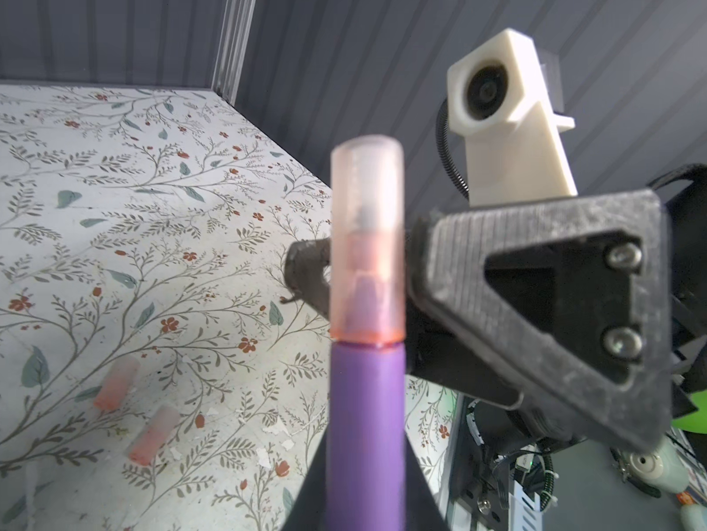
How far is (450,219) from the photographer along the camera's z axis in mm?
57

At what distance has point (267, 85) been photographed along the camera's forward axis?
0.674m

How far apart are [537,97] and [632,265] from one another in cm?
7.3

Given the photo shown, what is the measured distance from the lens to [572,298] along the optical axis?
0.083m

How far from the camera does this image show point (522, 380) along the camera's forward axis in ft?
0.211

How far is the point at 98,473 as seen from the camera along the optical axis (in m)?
0.209

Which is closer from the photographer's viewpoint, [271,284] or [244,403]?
[244,403]

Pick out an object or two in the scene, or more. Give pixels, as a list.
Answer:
- pale pink translucent pen cap (366, 239)
- purple pen (366, 414)

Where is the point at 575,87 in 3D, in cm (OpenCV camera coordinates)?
(34.3, -25.6, 44.8)

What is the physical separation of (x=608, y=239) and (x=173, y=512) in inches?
11.48

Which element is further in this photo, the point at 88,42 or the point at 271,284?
the point at 88,42

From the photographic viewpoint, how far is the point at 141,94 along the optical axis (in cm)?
52.2

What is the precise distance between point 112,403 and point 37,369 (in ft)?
0.187

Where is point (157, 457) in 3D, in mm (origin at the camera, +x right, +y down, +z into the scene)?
(-147, 135, 228)

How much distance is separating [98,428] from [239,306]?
0.150 m

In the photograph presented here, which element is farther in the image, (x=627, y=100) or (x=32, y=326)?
(x=627, y=100)

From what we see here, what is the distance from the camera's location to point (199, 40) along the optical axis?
0.613m

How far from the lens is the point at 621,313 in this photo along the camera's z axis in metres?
0.076
